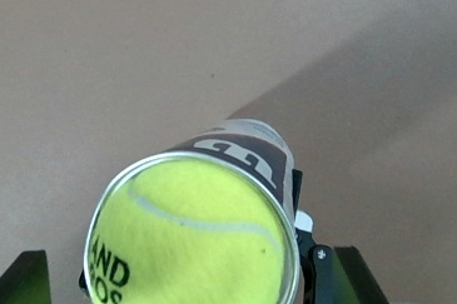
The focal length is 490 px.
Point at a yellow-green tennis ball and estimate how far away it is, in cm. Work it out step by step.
Position in the image: (185, 257)
Edges: (88, 264), (283, 264)
Span in pixels = 283 - 88 = 195 px
Physical span: about 6.4 cm
Distance from the camera = focal length * physical span / span in pixels = 490 * 6.4 / 195 = 16.1 cm
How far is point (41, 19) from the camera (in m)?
0.384
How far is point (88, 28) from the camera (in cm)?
38.1
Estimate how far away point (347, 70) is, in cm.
36.5
